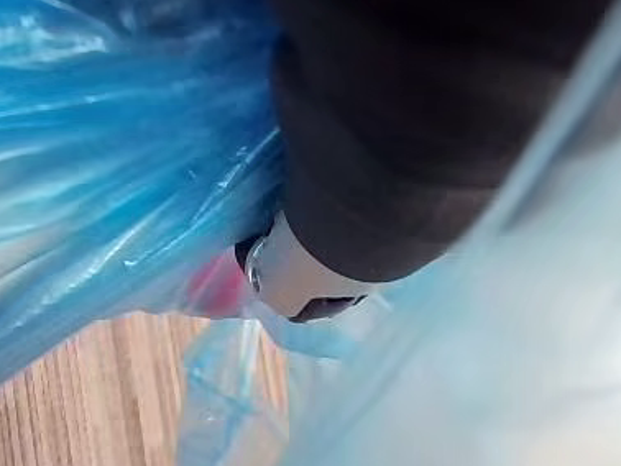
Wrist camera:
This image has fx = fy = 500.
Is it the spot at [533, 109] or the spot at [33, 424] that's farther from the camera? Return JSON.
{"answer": "spot at [33, 424]"}
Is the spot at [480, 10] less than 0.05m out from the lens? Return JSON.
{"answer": false}
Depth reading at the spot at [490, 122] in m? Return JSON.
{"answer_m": 0.081}
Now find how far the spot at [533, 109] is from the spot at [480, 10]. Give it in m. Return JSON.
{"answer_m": 0.019}
